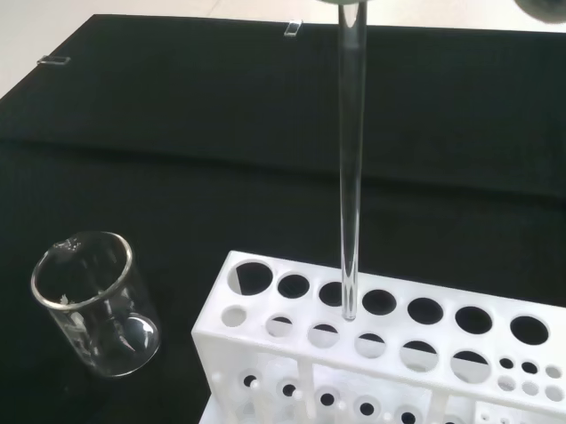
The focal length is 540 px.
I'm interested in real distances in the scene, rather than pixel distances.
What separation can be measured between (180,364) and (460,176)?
1.086 feet

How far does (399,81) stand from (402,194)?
0.21 metres

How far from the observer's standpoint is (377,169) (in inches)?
22.68

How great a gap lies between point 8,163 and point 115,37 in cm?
30.7

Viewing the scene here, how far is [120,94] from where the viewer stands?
728 mm

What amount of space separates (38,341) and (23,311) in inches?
1.55

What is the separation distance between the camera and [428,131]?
616 millimetres

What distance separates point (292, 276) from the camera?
1.262ft

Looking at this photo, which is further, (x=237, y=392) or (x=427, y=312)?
(x=427, y=312)

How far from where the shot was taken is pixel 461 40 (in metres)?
0.76

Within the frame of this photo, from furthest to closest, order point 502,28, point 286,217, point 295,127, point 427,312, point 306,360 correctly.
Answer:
1. point 502,28
2. point 295,127
3. point 286,217
4. point 427,312
5. point 306,360

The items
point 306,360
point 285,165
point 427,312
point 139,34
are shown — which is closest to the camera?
point 306,360

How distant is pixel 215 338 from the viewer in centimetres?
34.4

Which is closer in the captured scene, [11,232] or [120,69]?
[11,232]

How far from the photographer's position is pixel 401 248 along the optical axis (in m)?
0.50

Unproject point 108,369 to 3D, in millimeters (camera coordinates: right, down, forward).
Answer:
(-135, 122, 423)

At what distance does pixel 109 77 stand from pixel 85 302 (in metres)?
0.49

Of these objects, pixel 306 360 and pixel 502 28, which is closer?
pixel 306 360

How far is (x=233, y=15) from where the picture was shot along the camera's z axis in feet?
2.88

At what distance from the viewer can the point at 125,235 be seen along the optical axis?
0.54 meters

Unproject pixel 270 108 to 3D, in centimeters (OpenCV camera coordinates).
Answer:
(-1.6, -13.0, 67.7)

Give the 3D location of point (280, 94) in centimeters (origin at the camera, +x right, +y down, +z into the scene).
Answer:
(-0.3, -15.1, 69.6)

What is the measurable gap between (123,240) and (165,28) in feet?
1.85
